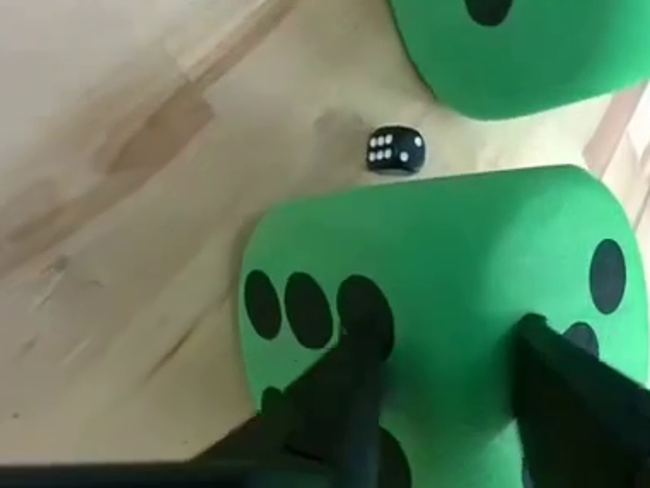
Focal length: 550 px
In this image, the depth of the point at (31, 174) is roughly 11.0 cm.
The estimated depth of the point at (17, 123) from the camera is 10.8 cm.
The distance between the lens and the point at (367, 459) is 8.2 cm.
In this image, the depth of the point at (357, 209) is roughly 10.8 cm.
Measured from the camera, the closer of the point at (502, 439) and the point at (173, 246) is the point at (502, 439).
